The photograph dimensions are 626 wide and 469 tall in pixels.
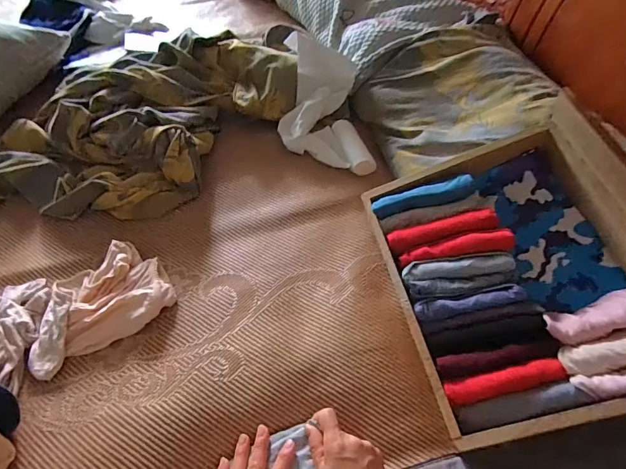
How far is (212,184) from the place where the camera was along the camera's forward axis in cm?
77.1

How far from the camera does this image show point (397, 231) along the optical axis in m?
0.625

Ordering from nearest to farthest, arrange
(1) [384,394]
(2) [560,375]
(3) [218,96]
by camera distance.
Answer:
1. (2) [560,375]
2. (1) [384,394]
3. (3) [218,96]

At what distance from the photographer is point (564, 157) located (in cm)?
60.1

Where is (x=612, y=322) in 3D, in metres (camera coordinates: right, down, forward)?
(0.336, 0.099, 0.487)

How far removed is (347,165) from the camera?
794mm

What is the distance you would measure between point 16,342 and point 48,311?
0.057 m

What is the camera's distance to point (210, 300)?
62.0cm

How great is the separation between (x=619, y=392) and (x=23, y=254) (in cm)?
87.7

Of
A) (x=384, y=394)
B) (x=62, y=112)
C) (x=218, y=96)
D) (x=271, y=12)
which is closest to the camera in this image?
(x=384, y=394)

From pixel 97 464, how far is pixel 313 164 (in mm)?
613

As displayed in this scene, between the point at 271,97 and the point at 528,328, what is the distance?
0.637 m

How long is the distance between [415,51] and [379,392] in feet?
2.343

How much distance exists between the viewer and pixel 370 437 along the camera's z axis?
52.4 centimetres

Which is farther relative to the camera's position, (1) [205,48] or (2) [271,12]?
(2) [271,12]

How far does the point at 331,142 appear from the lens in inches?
32.64

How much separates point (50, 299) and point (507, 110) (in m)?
0.836

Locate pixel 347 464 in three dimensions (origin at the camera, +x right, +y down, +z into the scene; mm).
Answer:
(38, 258, 458)

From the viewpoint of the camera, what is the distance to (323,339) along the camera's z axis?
1.929 feet

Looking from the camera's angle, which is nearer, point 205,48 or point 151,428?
point 151,428

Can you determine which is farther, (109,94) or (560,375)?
(109,94)

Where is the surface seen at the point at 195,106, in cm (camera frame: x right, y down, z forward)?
(-24.8, -26.9, 83.4)

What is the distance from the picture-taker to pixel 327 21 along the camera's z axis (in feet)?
3.450
